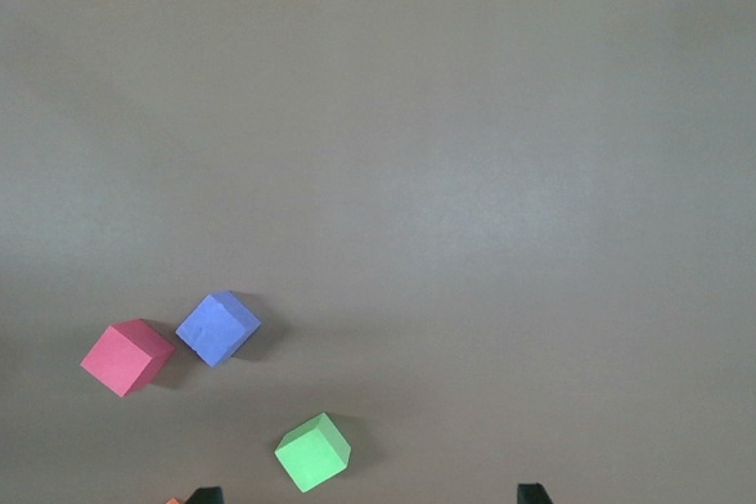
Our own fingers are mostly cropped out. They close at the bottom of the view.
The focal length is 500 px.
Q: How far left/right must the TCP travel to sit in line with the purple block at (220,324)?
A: It's 7 in left.
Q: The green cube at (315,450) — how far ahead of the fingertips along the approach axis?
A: That'd be 15 in.
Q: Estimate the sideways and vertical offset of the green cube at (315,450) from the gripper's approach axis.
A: Move 3 in left and 6 in down.
